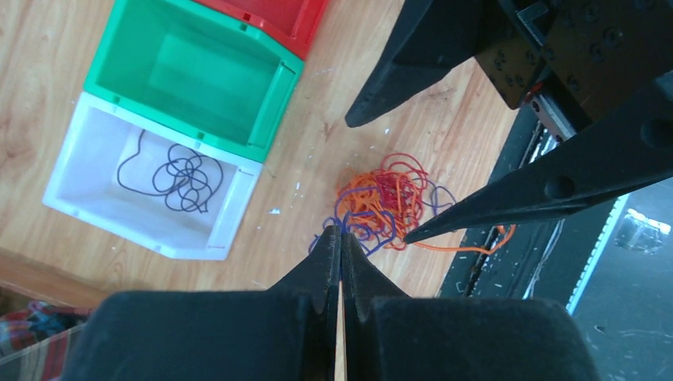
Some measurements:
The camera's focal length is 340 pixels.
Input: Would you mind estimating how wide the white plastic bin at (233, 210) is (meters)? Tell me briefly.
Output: The white plastic bin at (233, 210) is roughly 0.119 m across.
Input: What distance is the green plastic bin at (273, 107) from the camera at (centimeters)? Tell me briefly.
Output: Looking through the camera, the green plastic bin at (273, 107) is about 37.2 cm away.
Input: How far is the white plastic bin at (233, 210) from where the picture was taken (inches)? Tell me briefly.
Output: From the lens, the white plastic bin at (233, 210) is about 15.0 in away.
